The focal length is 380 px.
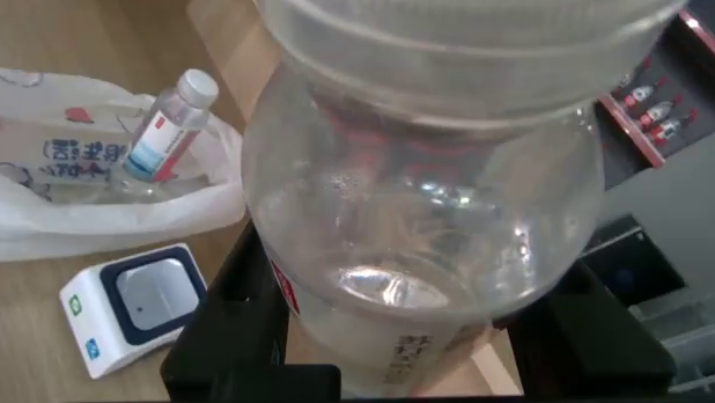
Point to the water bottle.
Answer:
(425, 227)

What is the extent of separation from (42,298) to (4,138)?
0.18 metres

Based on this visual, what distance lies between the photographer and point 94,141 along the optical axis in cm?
47.2

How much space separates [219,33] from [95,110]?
27.0 cm

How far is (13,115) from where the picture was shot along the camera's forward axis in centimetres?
39.6

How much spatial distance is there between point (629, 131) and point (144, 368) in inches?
80.11

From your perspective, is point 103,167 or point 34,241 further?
point 103,167

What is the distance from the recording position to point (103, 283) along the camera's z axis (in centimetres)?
34.4

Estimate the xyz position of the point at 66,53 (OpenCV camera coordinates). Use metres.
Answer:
(-0.396, -0.201, 0.505)

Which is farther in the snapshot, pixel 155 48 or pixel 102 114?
pixel 155 48

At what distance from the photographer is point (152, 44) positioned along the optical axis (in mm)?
640

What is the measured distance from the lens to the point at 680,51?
5.238 ft

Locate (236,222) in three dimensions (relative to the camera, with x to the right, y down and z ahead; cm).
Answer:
(-18.2, 3.2, 56.7)

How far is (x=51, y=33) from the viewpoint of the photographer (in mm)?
507

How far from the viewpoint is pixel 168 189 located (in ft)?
1.66

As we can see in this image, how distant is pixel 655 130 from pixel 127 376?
2.12 m

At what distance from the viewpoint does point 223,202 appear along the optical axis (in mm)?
500

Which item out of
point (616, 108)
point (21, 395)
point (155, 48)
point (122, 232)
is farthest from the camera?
point (616, 108)
